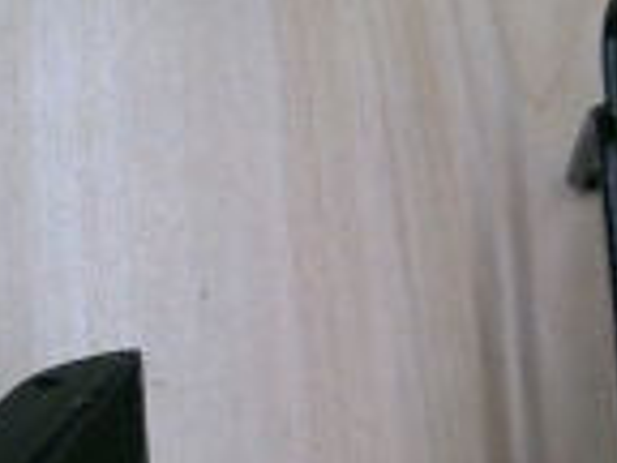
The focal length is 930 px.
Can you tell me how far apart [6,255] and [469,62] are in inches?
3.75

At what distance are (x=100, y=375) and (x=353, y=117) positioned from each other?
108 mm

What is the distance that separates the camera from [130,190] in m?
0.18

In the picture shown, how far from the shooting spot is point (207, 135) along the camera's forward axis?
0.601 feet

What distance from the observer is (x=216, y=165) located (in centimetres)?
18.2

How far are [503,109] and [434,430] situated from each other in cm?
6.1

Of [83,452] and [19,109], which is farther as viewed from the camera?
[19,109]

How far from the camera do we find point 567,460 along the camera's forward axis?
16.3cm

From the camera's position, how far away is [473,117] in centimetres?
17.6

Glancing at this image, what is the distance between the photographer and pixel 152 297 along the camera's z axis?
0.18 m

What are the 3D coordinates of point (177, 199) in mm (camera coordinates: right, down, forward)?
(-24, -6, 182)

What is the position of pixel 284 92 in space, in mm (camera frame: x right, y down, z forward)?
(-4, -26, 182)

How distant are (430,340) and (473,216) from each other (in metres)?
0.03

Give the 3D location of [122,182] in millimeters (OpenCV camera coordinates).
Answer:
(-35, -9, 184)

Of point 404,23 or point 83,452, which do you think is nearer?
point 83,452

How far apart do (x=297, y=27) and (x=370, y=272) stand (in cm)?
4.9

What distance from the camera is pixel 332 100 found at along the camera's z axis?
181 millimetres

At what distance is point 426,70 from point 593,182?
3.8 centimetres

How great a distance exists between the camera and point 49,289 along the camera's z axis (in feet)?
0.60

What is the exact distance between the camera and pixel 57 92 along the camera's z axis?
18.9 centimetres
